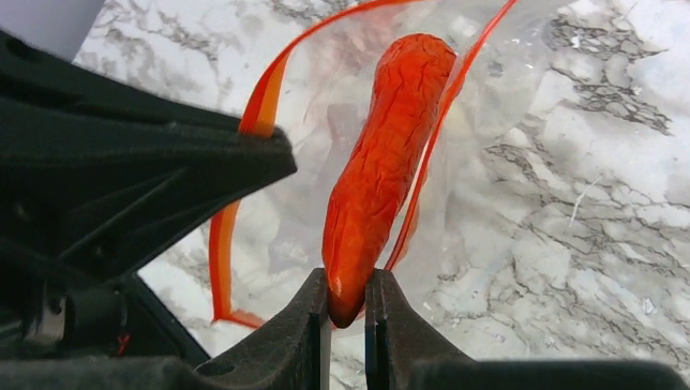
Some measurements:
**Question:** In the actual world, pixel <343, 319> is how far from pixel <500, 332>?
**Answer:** 23.8 centimeters.

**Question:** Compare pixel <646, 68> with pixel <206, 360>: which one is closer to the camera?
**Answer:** Pixel <646, 68>.

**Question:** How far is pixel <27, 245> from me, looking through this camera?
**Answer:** 13.4 centimeters.

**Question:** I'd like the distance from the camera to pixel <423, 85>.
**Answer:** 17.4 centimeters.

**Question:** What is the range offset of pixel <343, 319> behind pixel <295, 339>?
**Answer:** 4.4 centimeters.

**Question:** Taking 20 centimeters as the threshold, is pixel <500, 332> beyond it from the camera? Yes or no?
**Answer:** Yes.

